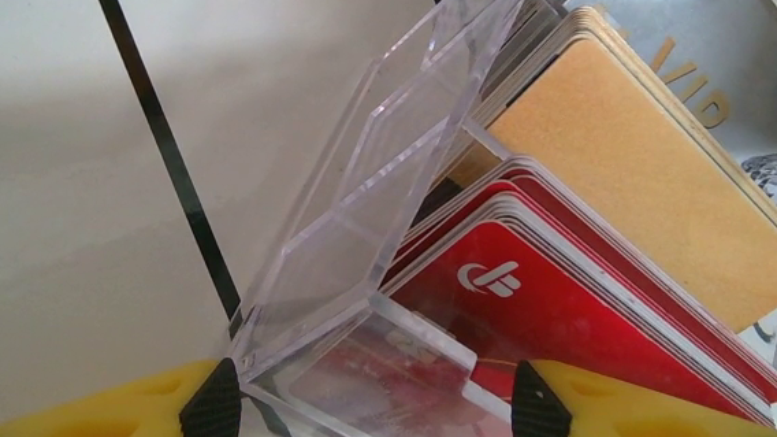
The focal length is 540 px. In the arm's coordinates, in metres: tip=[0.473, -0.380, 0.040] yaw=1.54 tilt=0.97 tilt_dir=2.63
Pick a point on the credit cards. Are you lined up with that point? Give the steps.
Credit cards: pixel (575, 296)
Going straight down, the gripper lands at: (341, 385)
Error right in the image ≈ 0.024 m
Error up in the image ≈ 0.014 m
Image right, in the arm's axes = (cos(yaw), sin(yaw)) = (cos(1.54), sin(1.54)) = (0.031, 1.000)
Image up, in the arm's axes = (-sin(yaw), cos(yaw)) = (-1.000, 0.031)
Move = error right · image right + error up · image up = 0.024 · (0.031, 1.000) + 0.014 · (-1.000, 0.031) = (-0.013, 0.024) m
Target = tip + move = (0.473, -0.380) + (-0.013, 0.024) = (0.460, -0.356) m
Distance to move = √((-0.013)² + 0.024²) = 0.027 m
Lined up (within 0.02 m)? 0.027 ≥ 0.02, so no
